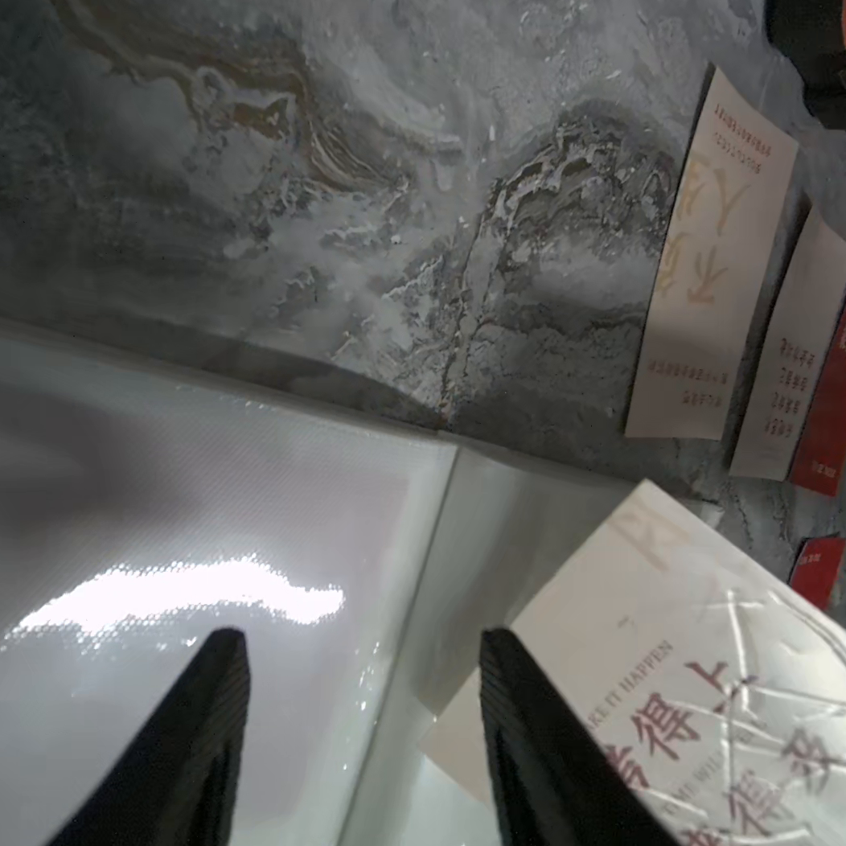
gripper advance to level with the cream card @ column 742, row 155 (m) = 0.193
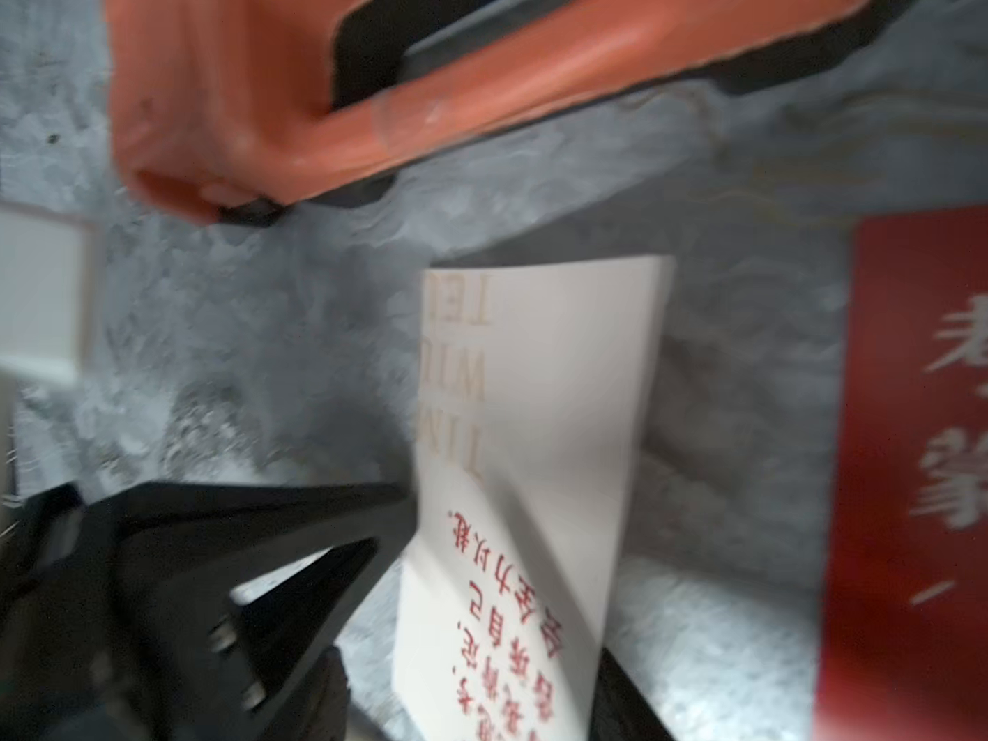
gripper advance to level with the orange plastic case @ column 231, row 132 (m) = 0.067
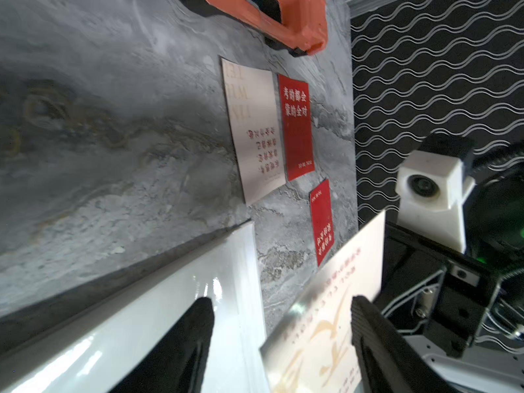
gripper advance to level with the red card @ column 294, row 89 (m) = 0.310
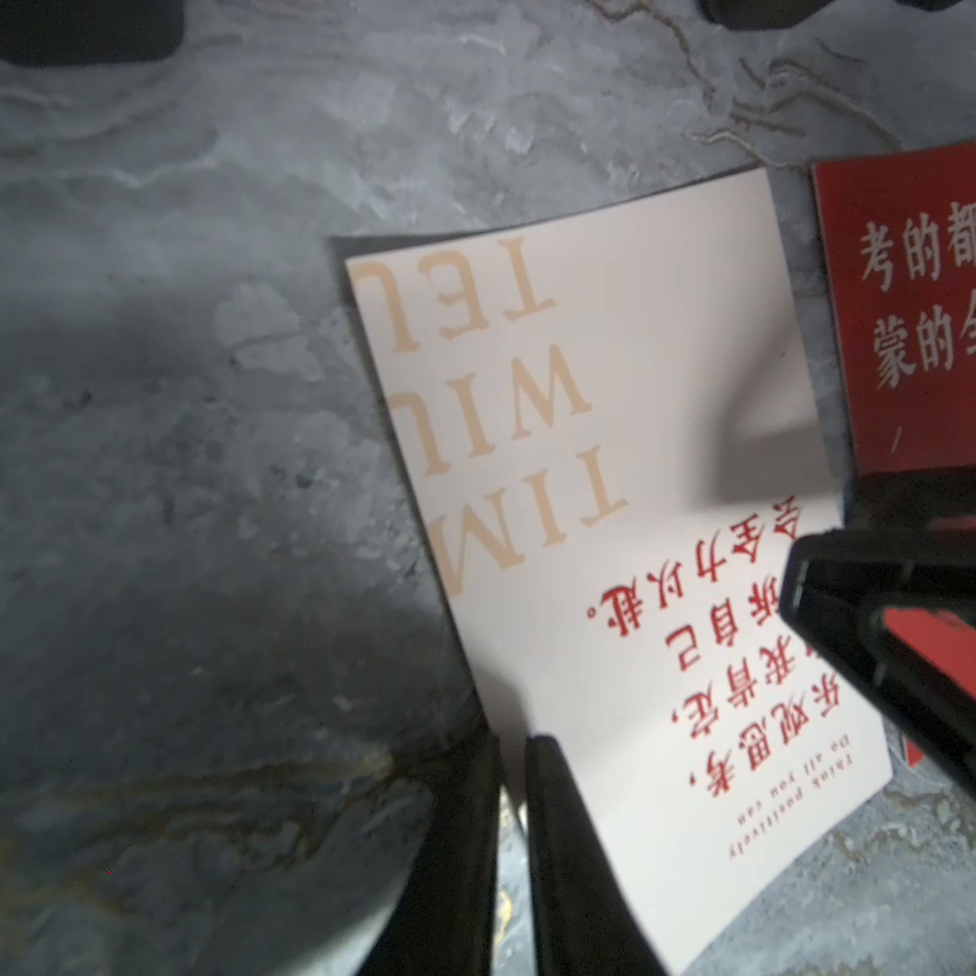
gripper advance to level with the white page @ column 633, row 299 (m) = 0.049
